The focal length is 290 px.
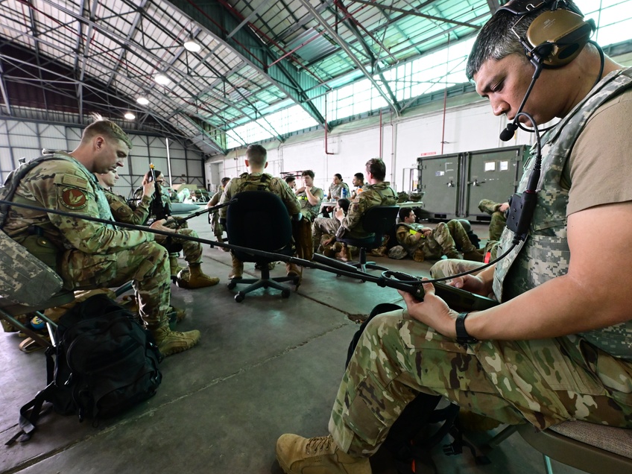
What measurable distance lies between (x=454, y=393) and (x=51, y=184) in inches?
76.9

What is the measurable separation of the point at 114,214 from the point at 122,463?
87.1 inches

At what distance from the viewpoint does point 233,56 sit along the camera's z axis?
1067cm

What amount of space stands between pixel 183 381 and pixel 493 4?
26.5ft

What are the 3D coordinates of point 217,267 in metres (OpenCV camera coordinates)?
(-1.32, 0.41, 3.90)

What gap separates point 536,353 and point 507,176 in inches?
287

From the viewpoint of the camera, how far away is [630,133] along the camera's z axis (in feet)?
1.63

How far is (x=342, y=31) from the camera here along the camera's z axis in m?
8.29

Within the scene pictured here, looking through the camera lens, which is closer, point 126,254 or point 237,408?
point 237,408

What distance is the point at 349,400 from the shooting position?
851mm

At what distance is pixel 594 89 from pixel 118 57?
54.4ft

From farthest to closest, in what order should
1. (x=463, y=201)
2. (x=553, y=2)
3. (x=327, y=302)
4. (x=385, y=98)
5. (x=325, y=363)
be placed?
(x=385, y=98) → (x=463, y=201) → (x=327, y=302) → (x=325, y=363) → (x=553, y=2)

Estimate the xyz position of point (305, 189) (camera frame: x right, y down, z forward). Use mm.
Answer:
(-240, -1052, 6377)

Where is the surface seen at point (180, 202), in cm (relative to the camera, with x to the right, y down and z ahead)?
(-551, -142, 1179)

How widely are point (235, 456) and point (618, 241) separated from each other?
134 centimetres

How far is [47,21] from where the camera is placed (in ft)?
38.1

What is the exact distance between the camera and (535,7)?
70cm

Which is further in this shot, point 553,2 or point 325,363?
point 325,363

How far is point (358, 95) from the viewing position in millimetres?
11028

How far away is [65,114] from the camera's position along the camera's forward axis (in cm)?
1682

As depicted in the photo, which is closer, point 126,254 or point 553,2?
point 553,2

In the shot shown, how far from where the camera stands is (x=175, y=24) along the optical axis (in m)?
9.52

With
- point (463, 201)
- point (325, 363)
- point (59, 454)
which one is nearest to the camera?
point (59, 454)
